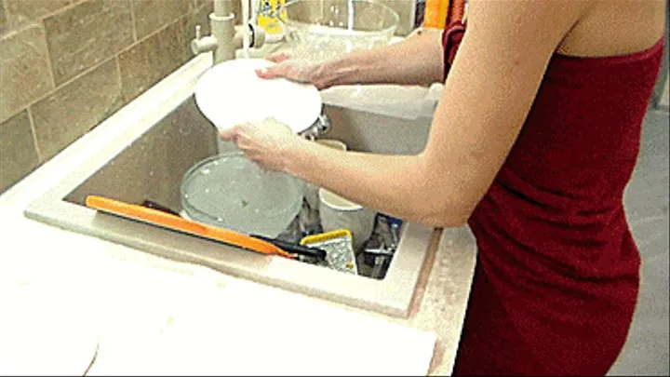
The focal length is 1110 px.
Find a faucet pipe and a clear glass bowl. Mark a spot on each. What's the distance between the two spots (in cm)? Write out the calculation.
Faucet pipe: at (237, 39), depth ≈ 184.4 cm
Clear glass bowl: at (240, 195), depth ≈ 182.8 cm
Offset across the image ≈ 26.0 cm
Depth offset = 184.4 − 182.8 = 1.6 cm
Total distance = √(offset across the image² + depth offset²) = √(26.0² + 1.6²) = 26.0 cm
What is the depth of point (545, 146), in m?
1.53
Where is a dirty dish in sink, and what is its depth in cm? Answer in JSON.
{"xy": [255, 97], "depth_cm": 174.7}
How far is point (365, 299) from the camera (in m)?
1.43
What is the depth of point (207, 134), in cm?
191.9
